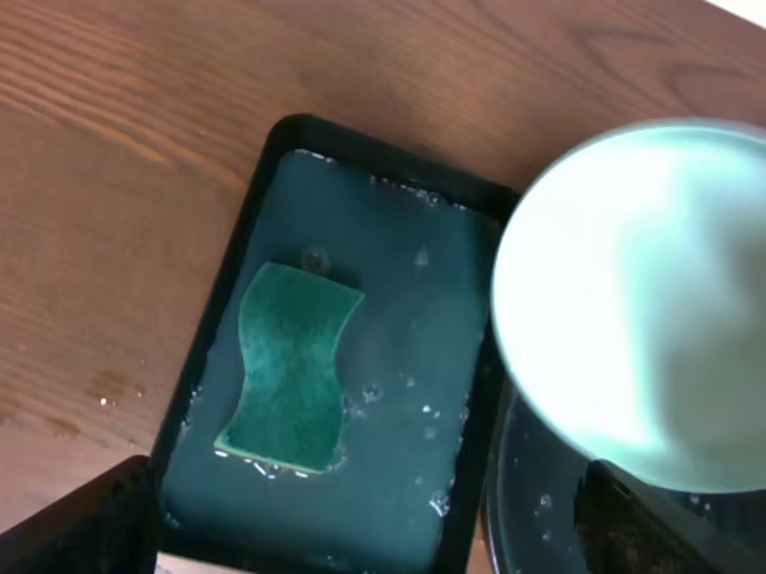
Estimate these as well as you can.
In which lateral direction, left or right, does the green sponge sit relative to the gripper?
Left.

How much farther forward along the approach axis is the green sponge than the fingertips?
197 mm.

